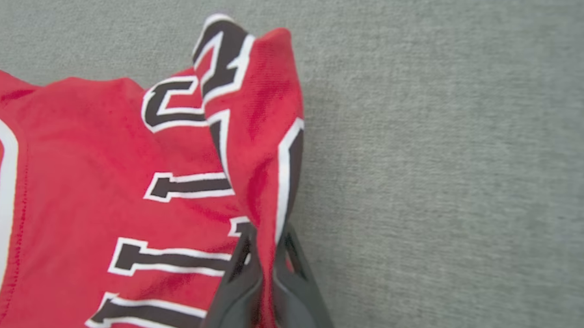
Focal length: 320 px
Find the depth of the garment @ x=75, y=203.

13.4 cm

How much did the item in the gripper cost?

The photo can't tell me its price.

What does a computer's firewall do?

Filters network traffic to block unwanted connections.

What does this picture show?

A dark gripper is pinching a red jersey with black and white lettering, lifting a fold of it above a plain grey-green surface.

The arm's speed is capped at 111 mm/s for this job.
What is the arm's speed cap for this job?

The arm's speed is capped at 111 mm/s.

From where this photo was taken, how far away is pixel x=26, y=277?

12.8 cm

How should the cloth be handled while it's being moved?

Gently, without snagging or overstretching it.

